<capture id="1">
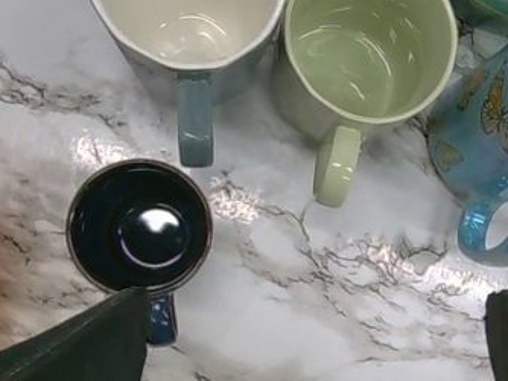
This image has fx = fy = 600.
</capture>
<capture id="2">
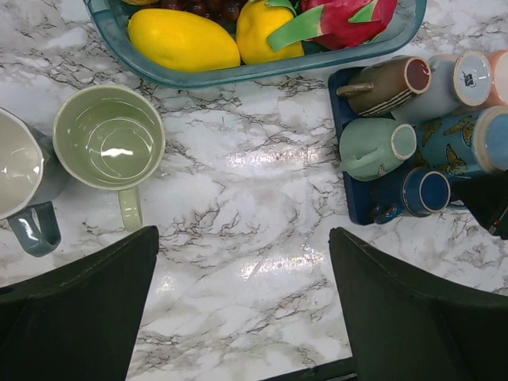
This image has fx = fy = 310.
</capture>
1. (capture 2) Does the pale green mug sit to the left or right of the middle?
right
